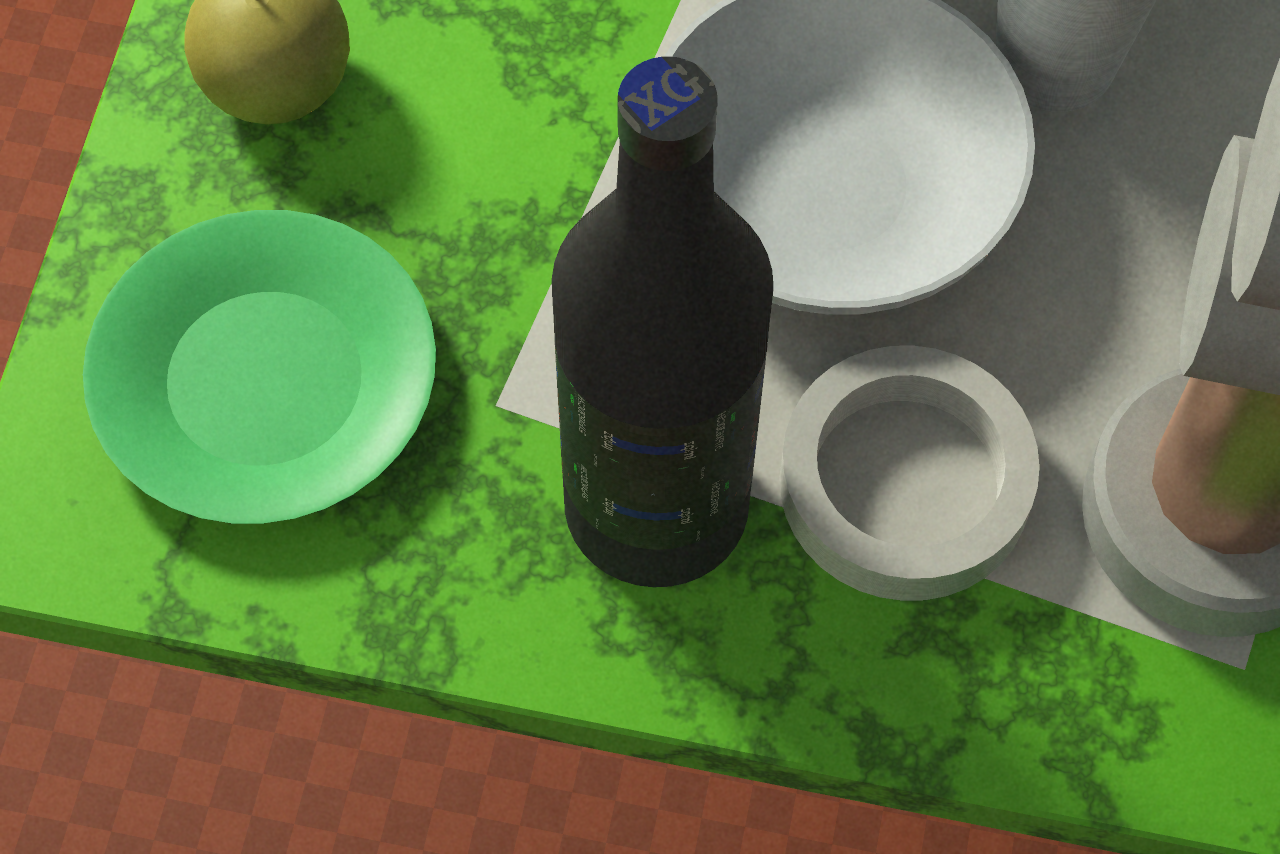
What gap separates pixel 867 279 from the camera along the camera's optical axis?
1044 millimetres

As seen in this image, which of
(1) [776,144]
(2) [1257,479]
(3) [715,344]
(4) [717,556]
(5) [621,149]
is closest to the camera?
(5) [621,149]

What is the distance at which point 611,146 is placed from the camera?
3.547 ft

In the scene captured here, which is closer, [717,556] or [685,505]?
[685,505]

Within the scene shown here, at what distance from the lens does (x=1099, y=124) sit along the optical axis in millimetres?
1087

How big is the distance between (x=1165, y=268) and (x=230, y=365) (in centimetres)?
40.0

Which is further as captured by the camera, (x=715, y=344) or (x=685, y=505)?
(x=685, y=505)

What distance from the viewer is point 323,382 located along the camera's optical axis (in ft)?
3.368

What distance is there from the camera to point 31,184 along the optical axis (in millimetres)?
2080

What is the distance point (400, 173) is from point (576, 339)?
27.3cm

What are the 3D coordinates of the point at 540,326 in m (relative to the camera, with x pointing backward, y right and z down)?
(-1.043, -0.042, -0.043)

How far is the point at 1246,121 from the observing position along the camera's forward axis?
1.088m

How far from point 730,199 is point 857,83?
81 millimetres

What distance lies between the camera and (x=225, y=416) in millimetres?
1020

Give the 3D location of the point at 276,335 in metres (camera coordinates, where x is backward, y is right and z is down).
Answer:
(-1.036, -0.153, -0.039)

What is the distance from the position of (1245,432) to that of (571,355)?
24.3cm

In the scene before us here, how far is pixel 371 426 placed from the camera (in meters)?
1.010
